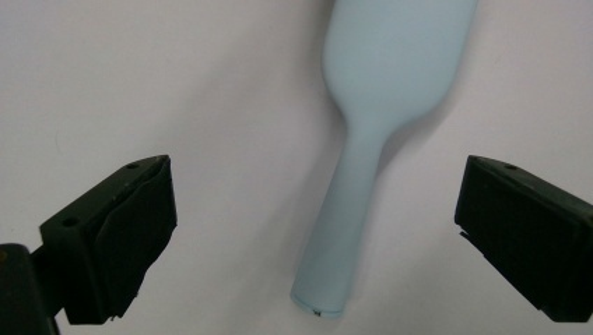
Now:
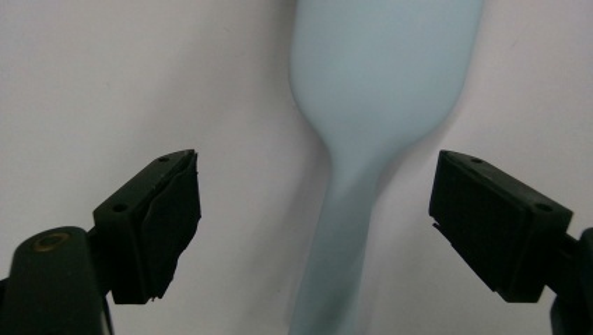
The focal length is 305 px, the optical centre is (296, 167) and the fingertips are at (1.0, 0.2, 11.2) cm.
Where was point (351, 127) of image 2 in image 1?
[366, 103]
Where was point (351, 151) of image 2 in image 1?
[364, 123]
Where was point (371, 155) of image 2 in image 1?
[379, 128]
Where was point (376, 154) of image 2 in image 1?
[384, 127]
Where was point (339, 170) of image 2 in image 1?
[353, 138]
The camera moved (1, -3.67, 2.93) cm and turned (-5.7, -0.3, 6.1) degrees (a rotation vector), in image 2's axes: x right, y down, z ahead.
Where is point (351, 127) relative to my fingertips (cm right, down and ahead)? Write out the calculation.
In image 1: (366, 103)
Lens distortion: small
Without the rotation = (366, 103) rotated by (5.7, 0.3, -6.1) degrees = (361, 63)
Parallax in y = 63 - 127 = -64 px
Pixels from centre = 63 - 167 = -104 px
Depth = (focal length * move down - pixels from centre * move ahead) / parallax = (305 * (-3.67) - (-104) * 2.93) / (-64) = (-1119.35 - (-304.72)) / (-64) = -814.63 / (-64) = 12.7 cm
Right of the camera = (x - centre x) * depth / focal length = (351 - 296) * 12.7 / 305 = 2.3 cm
Down from the camera = (y - centre y) * depth / focal length = (127 - 167) * 12.7 / 305 = -1.7 cm
From the fingertips = (right, down, depth) - fingertips = (2.3, -1.7, 12.7) - (1.0, 0.2, 11.2) = (1.3, -1.9, 1.5) cm
If I closed now, would that point be between the fingertips? no
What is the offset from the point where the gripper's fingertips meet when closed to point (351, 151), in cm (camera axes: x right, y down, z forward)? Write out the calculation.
In image 1: (364, 123)
Lens distortion: small
Without the rotation = (364, 123) rotated by (5.7, 0.3, -6.1) degrees = (360, 84)
Parallax in y = 84 - 151 = -67 px
Pixels from centre = 84 - 167 = -83 px
Depth = (focal length * move down - pixels from centre * move ahead) / parallax = (305 * (-3.67) - (-83) * 2.93) / (-67) = (-1119.35 - (-243.19)) / (-67) = -876.16 / (-67) = 13.1 cm
Right of the camera = (x - centre x) * depth / focal length = (351 - 296) * 13.1 / 305 = 2.4 cm
Down from the camera = (y - centre y) * depth / focal length = (151 - 167) * 13.1 / 305 = -0.7 cm
From the fingertips = (right, down, depth) - fingertips = (2.4, -0.7, 13.1) - (1.0, 0.2, 11.2) = (1.4, -0.9, 1.9) cm
If I closed now, would that point be between the fingertips? no
